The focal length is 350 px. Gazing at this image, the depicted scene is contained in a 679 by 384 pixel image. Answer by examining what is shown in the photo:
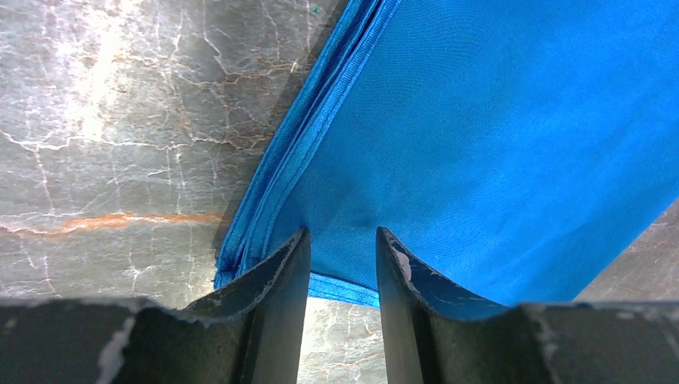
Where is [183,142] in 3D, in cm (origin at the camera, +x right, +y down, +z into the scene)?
(-5.4, -1.7, 11.5)

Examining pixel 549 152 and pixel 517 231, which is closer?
pixel 549 152

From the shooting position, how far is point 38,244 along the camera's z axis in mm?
117

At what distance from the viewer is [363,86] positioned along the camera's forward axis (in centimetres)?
12.4

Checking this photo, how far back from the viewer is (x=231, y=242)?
0.138m

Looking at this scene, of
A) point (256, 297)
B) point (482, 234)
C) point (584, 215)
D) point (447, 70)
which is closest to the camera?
point (256, 297)

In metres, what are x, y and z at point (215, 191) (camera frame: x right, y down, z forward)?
(-0.048, -0.001, 0.128)

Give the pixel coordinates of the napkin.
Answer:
(496, 120)

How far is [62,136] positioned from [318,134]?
79mm

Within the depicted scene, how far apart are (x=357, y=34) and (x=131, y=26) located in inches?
2.59

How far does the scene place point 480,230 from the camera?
186 mm

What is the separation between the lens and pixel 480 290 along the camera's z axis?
0.214 m

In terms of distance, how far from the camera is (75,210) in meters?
0.115

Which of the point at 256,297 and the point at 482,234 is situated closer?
the point at 256,297

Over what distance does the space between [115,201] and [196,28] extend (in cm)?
6.4

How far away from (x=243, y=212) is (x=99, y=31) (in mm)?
71

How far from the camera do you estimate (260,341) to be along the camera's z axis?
64 millimetres

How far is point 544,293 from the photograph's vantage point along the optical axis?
0.235 m
